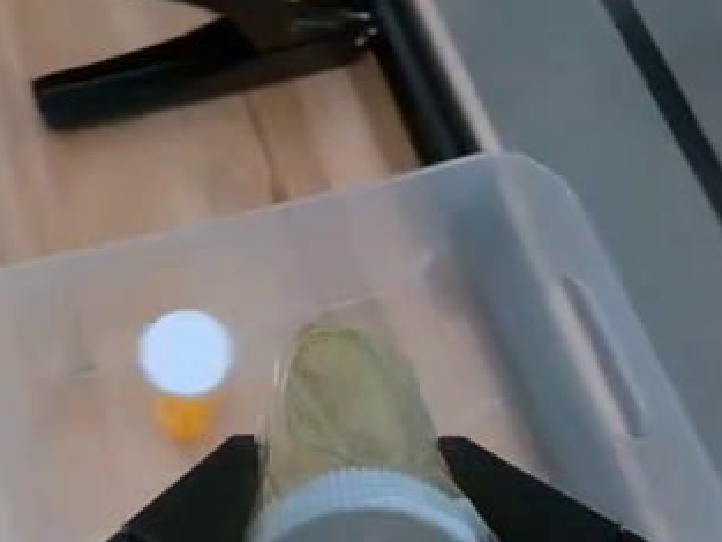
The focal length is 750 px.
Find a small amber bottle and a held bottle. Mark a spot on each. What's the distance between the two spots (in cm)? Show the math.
Small amber bottle: pixel (187, 374), depth: about 21.2 cm
Held bottle: pixel (361, 503), depth: about 7.0 cm
Offset in the image plane: about 3.5 cm
Depth offset = 21.2 - 7.0 = 14.2 cm
Total distance = sqrt(offset in the image plane^2 + depth offset^2) = sqrt(3.5^2 + 14.2^2) = 14.6 cm
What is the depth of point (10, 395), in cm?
26.8
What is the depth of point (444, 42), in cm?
33.3
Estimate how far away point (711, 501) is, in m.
0.210
